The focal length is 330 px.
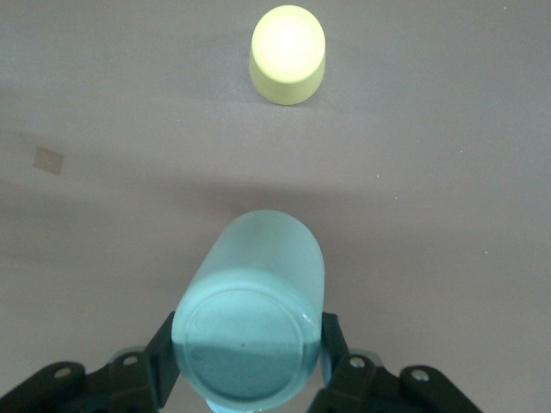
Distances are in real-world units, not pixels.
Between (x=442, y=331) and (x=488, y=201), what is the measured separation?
0.535 feet

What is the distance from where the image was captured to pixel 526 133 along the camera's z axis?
1.139 feet

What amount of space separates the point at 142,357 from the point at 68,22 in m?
0.36

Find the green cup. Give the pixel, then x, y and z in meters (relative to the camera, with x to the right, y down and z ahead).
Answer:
(254, 314), at (-0.008, 0.039, 0.121)

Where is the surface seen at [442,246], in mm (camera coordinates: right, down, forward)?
(186, 44, 374)

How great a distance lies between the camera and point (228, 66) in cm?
33.6

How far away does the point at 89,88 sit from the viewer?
0.34 metres

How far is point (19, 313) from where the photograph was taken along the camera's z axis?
397 mm

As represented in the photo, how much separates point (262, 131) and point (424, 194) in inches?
7.39

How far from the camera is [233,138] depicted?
35.1cm

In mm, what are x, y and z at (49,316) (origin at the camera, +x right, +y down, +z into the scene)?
(-275, 131, 398)

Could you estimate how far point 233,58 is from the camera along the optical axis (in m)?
0.33

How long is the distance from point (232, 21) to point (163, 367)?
317 millimetres

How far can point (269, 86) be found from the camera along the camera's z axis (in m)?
0.29

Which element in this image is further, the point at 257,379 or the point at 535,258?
the point at 535,258

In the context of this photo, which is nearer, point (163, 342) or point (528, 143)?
point (163, 342)

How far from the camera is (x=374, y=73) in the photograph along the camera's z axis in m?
0.34

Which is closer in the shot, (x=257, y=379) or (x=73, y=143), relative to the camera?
(x=257, y=379)
